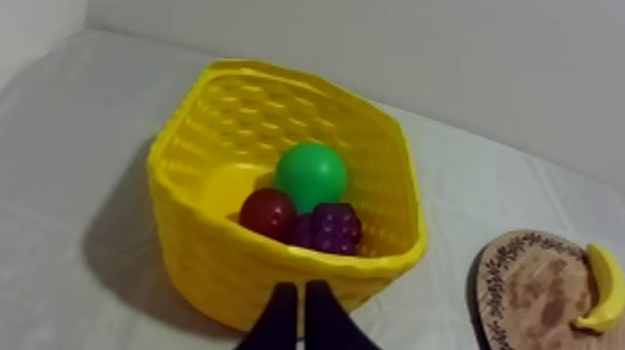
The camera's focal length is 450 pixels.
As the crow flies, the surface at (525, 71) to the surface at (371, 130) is 38 centimeters.
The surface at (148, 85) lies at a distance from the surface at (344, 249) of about 36 centimeters.
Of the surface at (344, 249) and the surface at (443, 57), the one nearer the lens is the surface at (344, 249).
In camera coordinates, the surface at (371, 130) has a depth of 41 centimeters.
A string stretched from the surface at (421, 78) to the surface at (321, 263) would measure 49 centimeters.
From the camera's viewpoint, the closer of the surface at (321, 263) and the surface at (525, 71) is the surface at (321, 263).
